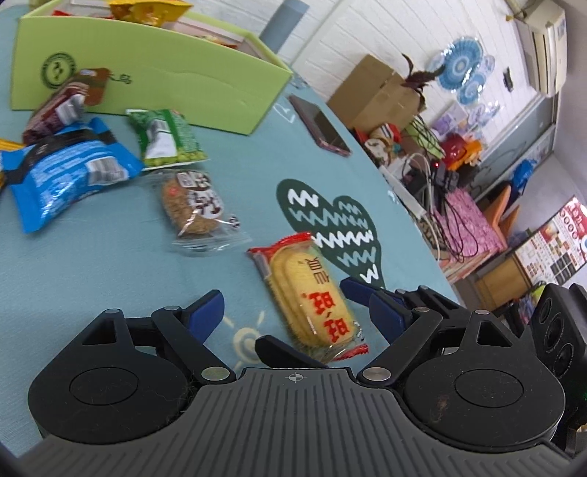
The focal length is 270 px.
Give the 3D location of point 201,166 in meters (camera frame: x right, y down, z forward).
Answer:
(-0.087, -0.056, 0.228)

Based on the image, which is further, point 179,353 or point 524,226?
point 524,226

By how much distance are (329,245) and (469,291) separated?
97.50 inches

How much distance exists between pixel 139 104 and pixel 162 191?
11.0 centimetres

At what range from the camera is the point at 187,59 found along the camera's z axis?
0.191m

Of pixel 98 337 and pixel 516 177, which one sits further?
pixel 516 177

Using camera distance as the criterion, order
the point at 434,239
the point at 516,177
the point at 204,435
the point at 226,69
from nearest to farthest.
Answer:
1. the point at 204,435
2. the point at 226,69
3. the point at 434,239
4. the point at 516,177

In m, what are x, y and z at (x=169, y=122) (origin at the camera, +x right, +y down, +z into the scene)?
(-0.110, -0.092, 0.202)

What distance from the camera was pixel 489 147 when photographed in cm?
172.2

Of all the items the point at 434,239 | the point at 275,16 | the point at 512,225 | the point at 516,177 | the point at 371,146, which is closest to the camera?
the point at 275,16

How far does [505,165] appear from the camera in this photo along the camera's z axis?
217.8 centimetres

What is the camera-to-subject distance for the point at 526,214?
243.6 centimetres

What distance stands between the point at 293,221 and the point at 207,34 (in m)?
0.294

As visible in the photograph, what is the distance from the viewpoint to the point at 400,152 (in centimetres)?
80.8

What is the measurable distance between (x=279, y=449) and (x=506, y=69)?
70.72 inches

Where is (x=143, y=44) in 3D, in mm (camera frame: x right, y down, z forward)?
(-127, -151, 157)

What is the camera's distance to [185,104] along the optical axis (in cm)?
22.9

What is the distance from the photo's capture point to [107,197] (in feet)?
0.503

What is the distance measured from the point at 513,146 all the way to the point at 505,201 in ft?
1.953

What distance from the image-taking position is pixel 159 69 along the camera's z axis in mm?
185

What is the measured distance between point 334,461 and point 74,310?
14.1 centimetres

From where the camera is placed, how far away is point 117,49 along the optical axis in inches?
5.81

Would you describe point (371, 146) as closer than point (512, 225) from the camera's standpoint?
Yes
